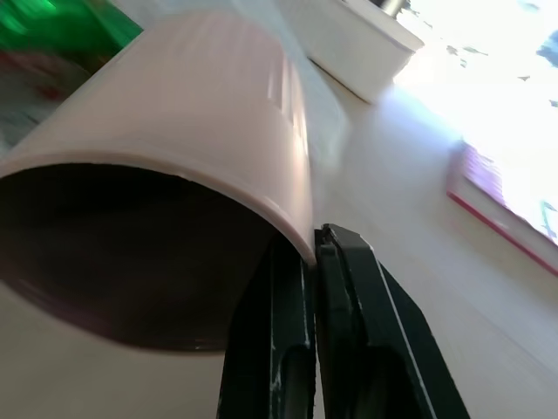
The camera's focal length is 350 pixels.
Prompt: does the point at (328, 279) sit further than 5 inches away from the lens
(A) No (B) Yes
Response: (A)

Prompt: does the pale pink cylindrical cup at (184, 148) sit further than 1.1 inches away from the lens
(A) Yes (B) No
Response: (A)

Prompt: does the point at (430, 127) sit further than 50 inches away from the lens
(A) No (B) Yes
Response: (A)

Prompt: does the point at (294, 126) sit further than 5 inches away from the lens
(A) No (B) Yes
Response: (A)

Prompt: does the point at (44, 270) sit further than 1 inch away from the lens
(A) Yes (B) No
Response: (A)

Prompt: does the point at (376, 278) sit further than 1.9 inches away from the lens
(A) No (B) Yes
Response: (B)

